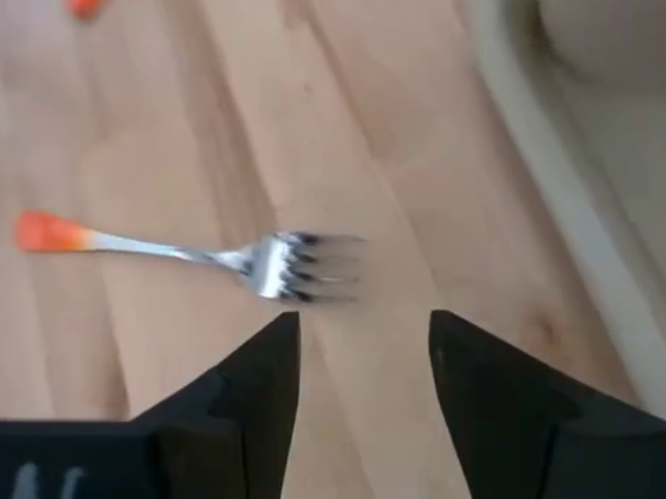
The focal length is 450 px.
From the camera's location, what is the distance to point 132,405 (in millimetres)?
192

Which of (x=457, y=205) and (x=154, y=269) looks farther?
(x=154, y=269)

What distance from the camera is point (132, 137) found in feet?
0.733

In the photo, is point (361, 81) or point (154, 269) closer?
point (361, 81)

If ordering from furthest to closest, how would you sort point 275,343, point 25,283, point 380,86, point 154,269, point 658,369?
1. point 25,283
2. point 154,269
3. point 380,86
4. point 658,369
5. point 275,343

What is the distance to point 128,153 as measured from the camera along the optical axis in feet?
0.731

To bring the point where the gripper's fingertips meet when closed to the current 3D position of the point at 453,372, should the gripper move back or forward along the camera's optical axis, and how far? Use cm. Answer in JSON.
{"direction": "back", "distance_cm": 2.0}

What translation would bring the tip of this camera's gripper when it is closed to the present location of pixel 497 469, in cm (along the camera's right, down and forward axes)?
(1.9, 1.7, -3.6)

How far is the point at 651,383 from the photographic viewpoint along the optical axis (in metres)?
0.112

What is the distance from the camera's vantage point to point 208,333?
18.4 centimetres

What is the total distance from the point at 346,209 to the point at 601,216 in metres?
0.083

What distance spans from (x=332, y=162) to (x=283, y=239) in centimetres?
3.6

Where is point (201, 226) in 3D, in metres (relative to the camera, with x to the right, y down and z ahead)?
(-0.058, -0.010, 0.196)

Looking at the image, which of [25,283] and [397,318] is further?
[25,283]

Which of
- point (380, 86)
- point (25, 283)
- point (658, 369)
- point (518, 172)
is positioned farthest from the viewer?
point (25, 283)

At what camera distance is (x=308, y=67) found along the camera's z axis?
190mm

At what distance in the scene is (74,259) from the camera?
8.77 inches

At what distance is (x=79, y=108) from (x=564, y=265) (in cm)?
25.1

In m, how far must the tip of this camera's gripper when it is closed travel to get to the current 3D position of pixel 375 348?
0.051

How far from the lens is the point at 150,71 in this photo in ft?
0.746

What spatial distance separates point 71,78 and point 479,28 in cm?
22.6

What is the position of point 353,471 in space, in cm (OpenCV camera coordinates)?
(0.7, 7.6, 15.3)

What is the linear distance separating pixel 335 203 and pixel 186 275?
0.074 m

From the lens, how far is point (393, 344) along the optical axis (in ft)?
0.509

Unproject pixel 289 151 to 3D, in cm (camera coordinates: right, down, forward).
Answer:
(-1.8, -4.0, 18.5)

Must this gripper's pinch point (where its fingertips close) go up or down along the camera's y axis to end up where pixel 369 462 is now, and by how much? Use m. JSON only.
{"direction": "down", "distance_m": 0.053}

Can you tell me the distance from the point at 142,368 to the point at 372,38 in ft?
0.559
